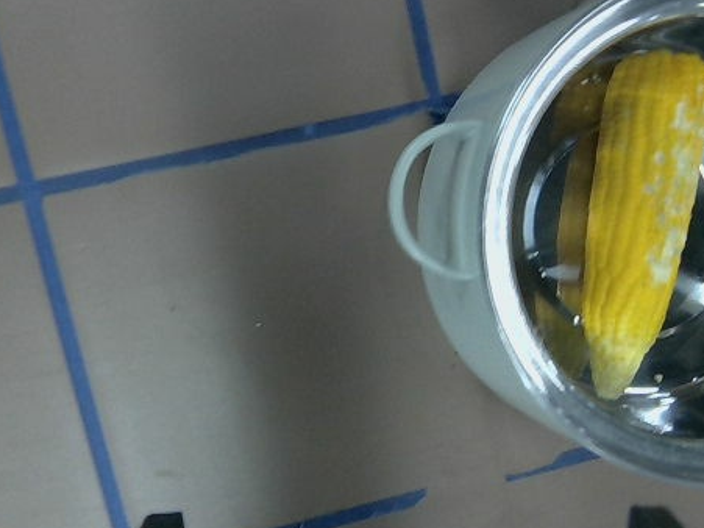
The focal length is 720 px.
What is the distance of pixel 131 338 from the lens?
43.0 centimetres

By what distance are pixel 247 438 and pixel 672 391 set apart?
25.3cm

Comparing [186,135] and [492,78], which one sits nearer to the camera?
[492,78]

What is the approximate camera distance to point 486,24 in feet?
1.445

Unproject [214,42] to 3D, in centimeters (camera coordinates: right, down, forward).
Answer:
(-8.0, -12.9, 42.3)

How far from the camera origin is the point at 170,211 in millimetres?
427

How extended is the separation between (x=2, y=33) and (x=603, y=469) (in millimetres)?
451

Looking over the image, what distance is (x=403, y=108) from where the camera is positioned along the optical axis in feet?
1.439

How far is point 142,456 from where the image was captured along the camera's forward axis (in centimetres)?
43.5

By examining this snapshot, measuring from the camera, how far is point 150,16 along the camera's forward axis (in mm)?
418

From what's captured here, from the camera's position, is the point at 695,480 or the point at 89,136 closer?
the point at 695,480

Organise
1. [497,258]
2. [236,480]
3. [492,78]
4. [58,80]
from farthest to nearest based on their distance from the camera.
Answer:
[236,480] → [58,80] → [492,78] → [497,258]

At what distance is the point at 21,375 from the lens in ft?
1.392

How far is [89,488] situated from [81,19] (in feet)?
0.904

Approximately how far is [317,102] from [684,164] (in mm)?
204

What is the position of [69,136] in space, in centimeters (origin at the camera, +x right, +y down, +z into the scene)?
(-16.4, -7.4, 41.8)

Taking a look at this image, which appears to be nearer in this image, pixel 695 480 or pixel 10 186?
pixel 695 480

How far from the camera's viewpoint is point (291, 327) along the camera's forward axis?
0.440 m

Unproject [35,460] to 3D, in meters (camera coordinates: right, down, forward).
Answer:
(-0.189, 0.117, 0.428)

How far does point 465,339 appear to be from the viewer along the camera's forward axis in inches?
15.44

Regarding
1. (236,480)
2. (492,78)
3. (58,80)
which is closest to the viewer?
(492,78)

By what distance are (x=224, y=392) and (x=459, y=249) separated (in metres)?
0.189

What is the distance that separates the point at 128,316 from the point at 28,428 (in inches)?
3.50
